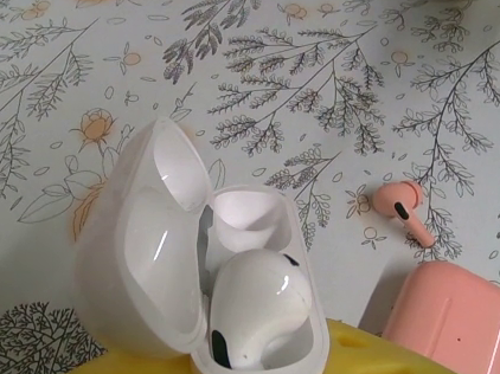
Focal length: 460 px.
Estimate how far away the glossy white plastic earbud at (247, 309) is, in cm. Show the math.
Real size ≈ 1.5 cm
Edge pixels: (210, 309), (309, 309)
Size in pixels = 309 - 210 = 99 px
Depth = focal length * real size / size in pixels = 460 * 1.5 / 99 = 7.0 cm
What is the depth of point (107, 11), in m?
0.28
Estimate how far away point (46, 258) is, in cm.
20.0
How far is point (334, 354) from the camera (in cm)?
7.2
